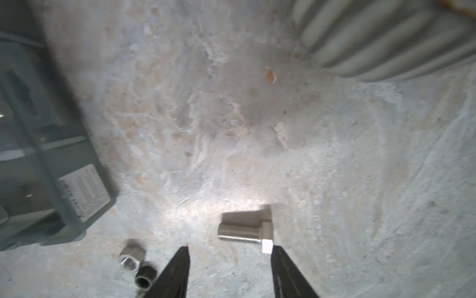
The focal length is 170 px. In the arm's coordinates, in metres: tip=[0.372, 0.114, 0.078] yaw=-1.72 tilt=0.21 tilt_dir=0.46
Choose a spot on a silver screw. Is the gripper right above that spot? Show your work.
Silver screw: at (233, 233)
Spot straight below the gripper: (236, 198)
Error right in the picture ≈ -0.001 m
Error up in the picture ≈ -0.027 m
Picture right, in the arm's axes = (cos(yaw), sin(yaw)) = (cos(-1.72), sin(-1.72)) = (-0.149, -0.989)
Picture up, in the arm's axes = (-sin(yaw), cos(yaw)) = (0.989, -0.149)
Move = error right · picture right + error up · picture up = -0.001 · (-0.149, -0.989) + (-0.027) · (0.989, -0.149) = (-0.027, 0.005) m
New position = tip + move = (0.372, 0.114) + (-0.027, 0.005) = (0.345, 0.119) m
Distance to move = √((-0.027)² + 0.005²) = 0.027 m
Lined up (within 0.02 m)? 0.027 ≥ 0.02, so no
